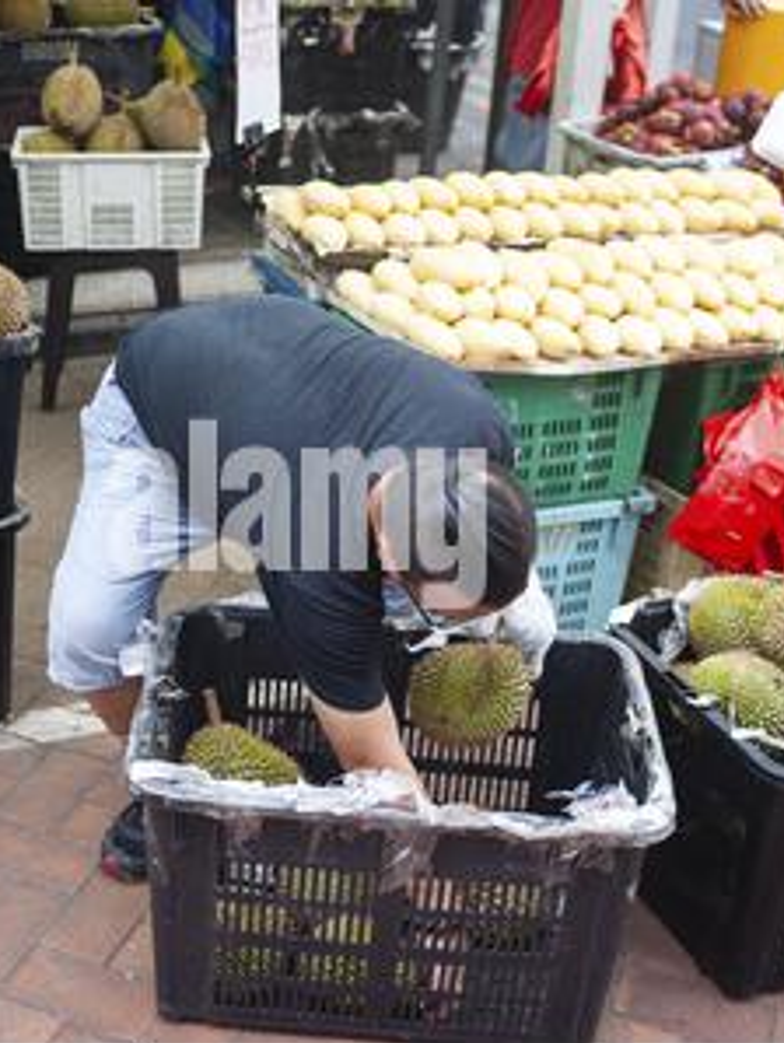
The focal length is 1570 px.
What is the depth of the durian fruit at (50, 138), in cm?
503.5
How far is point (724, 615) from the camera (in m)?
3.141
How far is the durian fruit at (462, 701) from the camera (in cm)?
285.4
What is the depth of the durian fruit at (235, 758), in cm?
271.3
